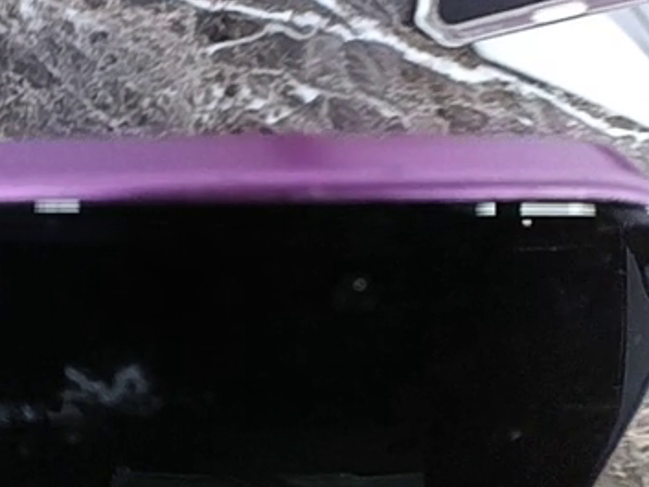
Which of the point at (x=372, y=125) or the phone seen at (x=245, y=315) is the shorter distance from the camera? The phone seen at (x=245, y=315)
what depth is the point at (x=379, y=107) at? 23.9 cm
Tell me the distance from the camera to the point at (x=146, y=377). 4.1 cm
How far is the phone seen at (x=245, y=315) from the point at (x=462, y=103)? 22.6 cm
